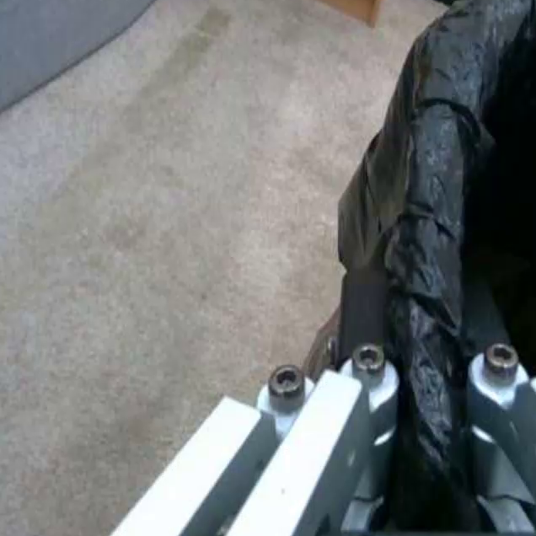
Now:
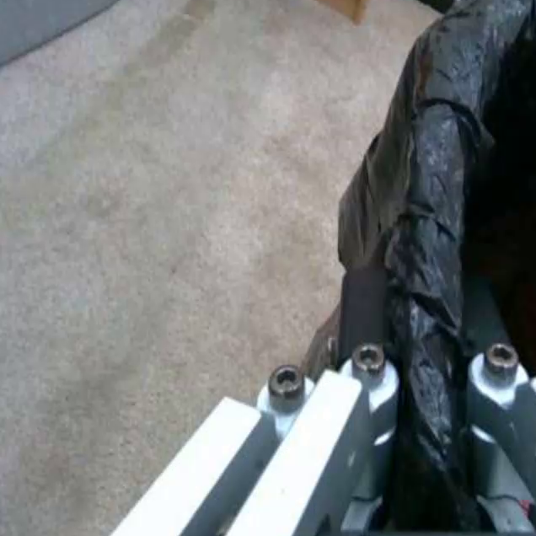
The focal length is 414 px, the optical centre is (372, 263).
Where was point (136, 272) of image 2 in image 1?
[165, 302]
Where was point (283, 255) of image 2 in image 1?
[314, 273]
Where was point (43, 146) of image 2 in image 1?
[66, 177]
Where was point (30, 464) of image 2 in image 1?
[68, 517]
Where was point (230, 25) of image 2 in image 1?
[246, 38]
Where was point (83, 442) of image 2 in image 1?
[120, 488]
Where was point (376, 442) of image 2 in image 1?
on the gripper
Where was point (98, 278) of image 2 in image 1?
[127, 311]
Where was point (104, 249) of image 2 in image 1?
[132, 280]
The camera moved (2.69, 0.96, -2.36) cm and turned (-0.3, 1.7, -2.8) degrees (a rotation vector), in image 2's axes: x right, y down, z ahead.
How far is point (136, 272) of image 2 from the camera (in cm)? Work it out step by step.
Same point in image 1: (165, 302)
Lens distortion: small, but non-square pixels can throw off triangulation
Depth ≈ 43.6 cm
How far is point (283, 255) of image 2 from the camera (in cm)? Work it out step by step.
Same point in image 1: (314, 273)
Lens distortion: small
With the camera's turn undone = (314, 273) rotated by (0.3, -1.7, 2.8) degrees = (301, 268)
Shift in x = 301 - 283 = 18 px
Pixels from centre = 301 - 372 = -71 px
Depth = (focal length * move right - pixels from centre * move ahead) / shift = (414 * 2.69 - (-71) * (-2.36)) / 18 = (1113.66 - 167.56) / 18 = 946.1 / 18 = 52.6 cm
